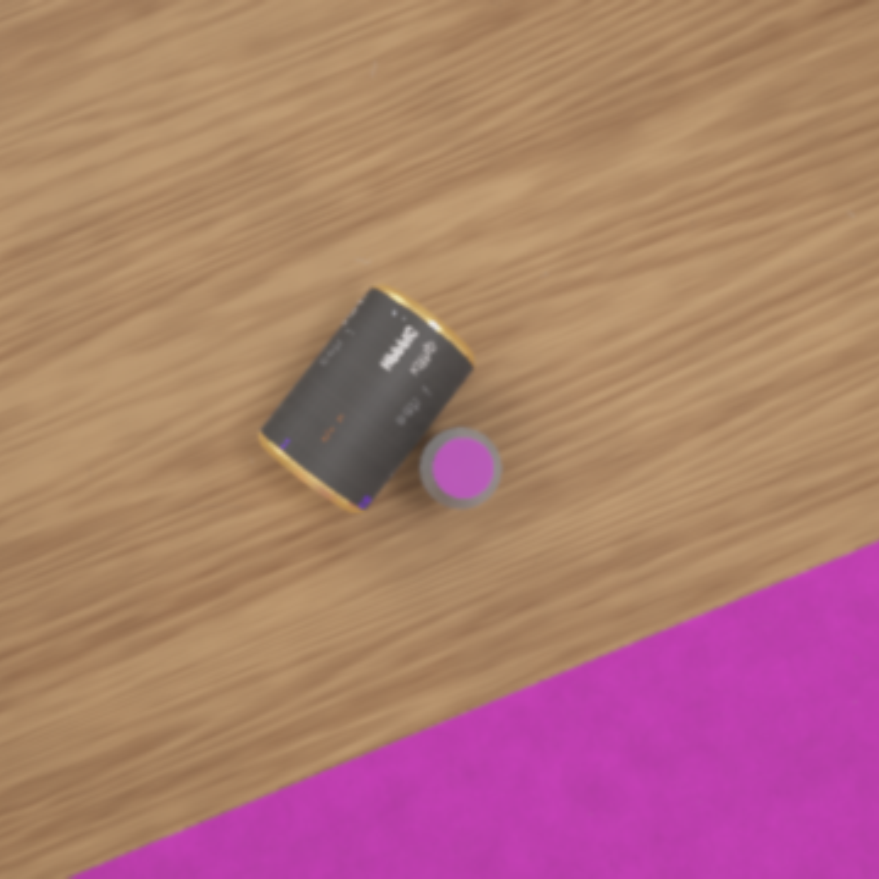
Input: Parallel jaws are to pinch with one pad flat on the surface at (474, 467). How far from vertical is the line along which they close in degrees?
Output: about 0 degrees
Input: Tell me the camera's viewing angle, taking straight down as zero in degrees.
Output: about 3 degrees
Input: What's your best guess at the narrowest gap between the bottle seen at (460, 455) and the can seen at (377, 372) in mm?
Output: about 5mm
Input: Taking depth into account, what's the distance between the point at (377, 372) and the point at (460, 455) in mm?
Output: about 62mm
